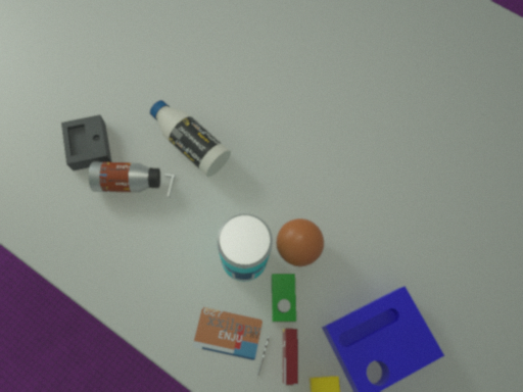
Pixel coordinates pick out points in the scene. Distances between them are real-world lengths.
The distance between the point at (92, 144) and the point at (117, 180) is 3.1 in.
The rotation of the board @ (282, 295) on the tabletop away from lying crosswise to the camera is 90 degrees.
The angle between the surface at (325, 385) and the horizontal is 0 degrees.
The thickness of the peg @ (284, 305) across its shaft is 0.6 in.
